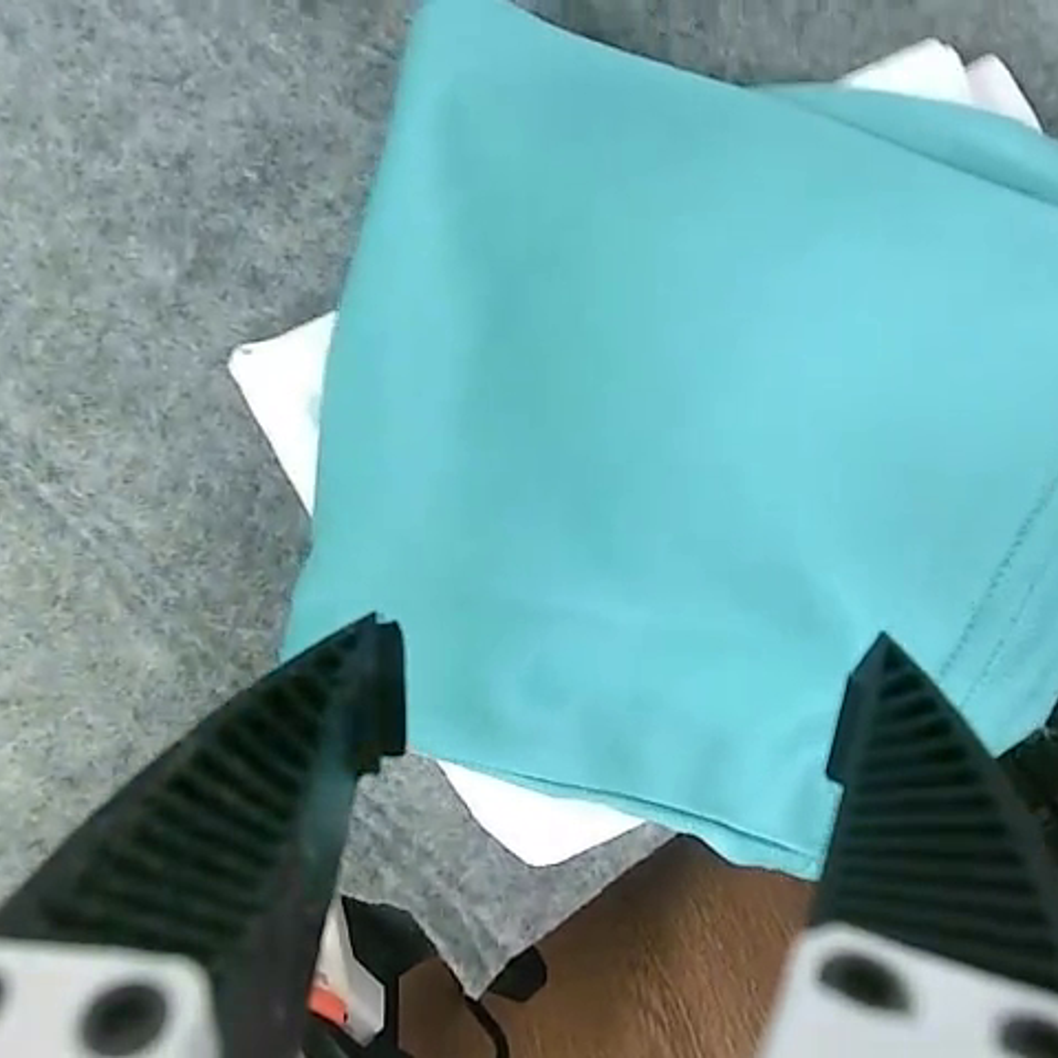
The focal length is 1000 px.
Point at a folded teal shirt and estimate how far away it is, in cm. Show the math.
Location: (702, 422)
Edge pixels: (662, 824), (830, 86)
Size in the image = sqrt((830 - 662)^2 + (824 - 86)^2) = 757 px
Physical size: about 15.9 cm
Depth = focal length * physical size / size in the image = 1000 * 15.9 / 757 = 21.0 cm
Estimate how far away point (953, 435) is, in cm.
19.9
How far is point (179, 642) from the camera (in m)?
0.253
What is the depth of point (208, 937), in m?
0.082
